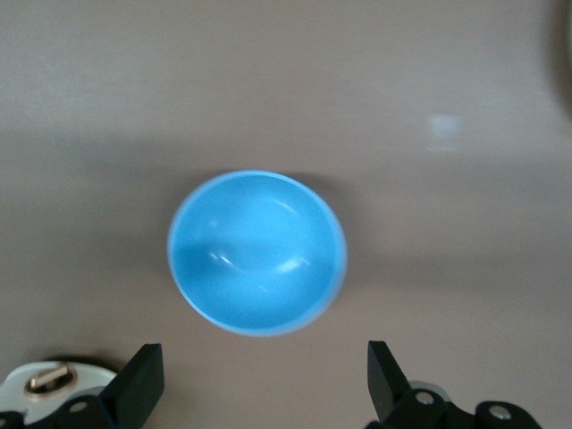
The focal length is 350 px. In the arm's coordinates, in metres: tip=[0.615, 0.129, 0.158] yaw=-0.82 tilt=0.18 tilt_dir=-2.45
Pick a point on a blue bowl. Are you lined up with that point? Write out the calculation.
Blue bowl: at (256, 245)
Going straight down, the gripper lands at: (278, 243)
Gap right in the picture ≈ -0.020 m
Gap up in the picture ≈ -0.002 m
Picture right, in the arm's axes = (cos(yaw), sin(yaw)) = (cos(-0.82), sin(-0.82)) = (0.682, -0.731)
Picture up, in the arm's axes = (-sin(yaw), cos(yaw)) = (0.731, 0.682)
Move = gap right × picture right + gap up × picture up = -0.020 × (0.682, -0.731) + (-0.002) × (0.731, 0.682) = (-0.015, 0.013) m
Goal = tip + move = (0.615, 0.129) + (-0.015, 0.013) = (0.600, 0.142) m
Length of the move = √((-0.015)² + 0.013²) = 0.01985 m
Lined up (within 0.02 m)? 0.01985 < 0.02, so yes
